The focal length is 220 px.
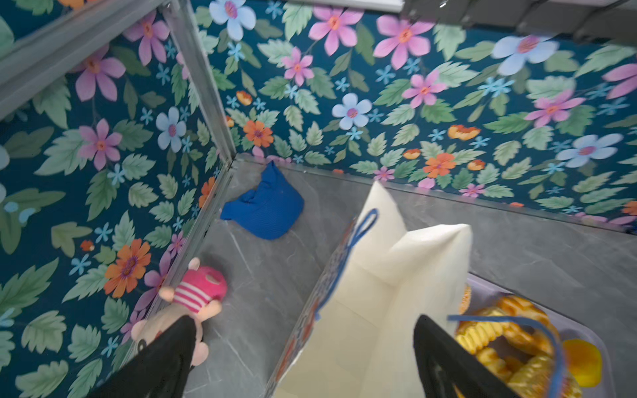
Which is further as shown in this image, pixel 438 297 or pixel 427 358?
pixel 438 297

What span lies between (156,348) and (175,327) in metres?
0.01

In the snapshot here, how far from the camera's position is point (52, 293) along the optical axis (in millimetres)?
316

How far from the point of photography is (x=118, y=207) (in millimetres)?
394

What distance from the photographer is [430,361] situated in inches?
3.10

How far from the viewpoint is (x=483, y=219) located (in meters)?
0.58

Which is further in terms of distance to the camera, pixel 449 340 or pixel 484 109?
pixel 484 109

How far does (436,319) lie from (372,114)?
41.0 cm

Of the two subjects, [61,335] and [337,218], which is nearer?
[61,335]

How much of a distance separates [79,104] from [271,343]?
0.48m

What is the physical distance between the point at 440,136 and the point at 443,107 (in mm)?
71

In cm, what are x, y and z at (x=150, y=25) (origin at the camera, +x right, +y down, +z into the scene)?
(-27.1, -28.9, 38.9)

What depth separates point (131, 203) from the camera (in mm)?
417

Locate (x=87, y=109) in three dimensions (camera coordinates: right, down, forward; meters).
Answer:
(-0.313, -0.124, 0.318)

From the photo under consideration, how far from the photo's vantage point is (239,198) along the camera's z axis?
550mm

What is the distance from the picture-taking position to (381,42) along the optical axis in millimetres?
399

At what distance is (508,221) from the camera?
58.1 centimetres

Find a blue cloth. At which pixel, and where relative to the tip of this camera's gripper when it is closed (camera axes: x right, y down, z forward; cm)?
[265,206], offset (-9.7, -3.8, 44.9)
